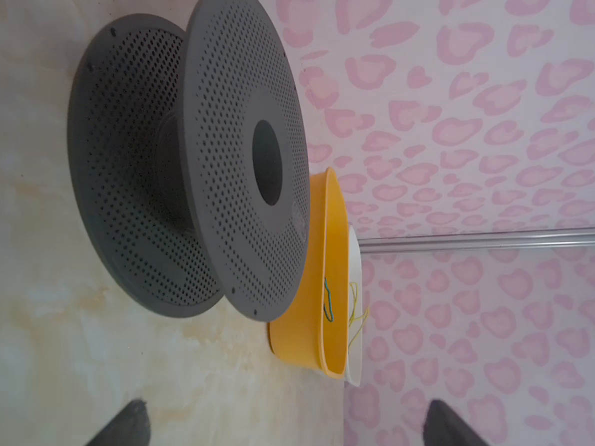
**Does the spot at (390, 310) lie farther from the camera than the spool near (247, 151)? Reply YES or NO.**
YES

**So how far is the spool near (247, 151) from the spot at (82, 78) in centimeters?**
Somewhere around 9.0 centimeters.

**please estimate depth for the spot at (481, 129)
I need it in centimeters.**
Somewhere near 54.7 centimeters.

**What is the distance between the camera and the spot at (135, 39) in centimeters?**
I'd estimate 20.4 centimeters.

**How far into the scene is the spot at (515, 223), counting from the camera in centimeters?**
Roughly 81.5 centimeters from the viewpoint.

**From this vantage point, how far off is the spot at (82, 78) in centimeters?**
Somewhere near 16.7 centimeters.

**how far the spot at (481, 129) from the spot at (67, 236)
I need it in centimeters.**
Looks like 57.8 centimeters.

